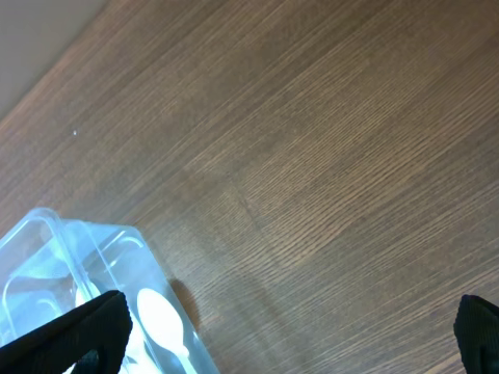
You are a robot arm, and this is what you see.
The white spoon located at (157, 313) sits 26 centimetres from the gripper's fingertips.
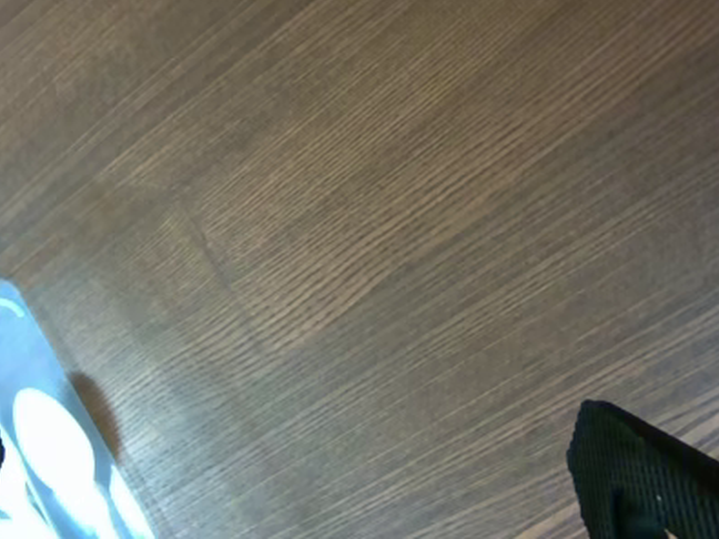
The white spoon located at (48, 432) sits 26 centimetres from the gripper's fingertips.
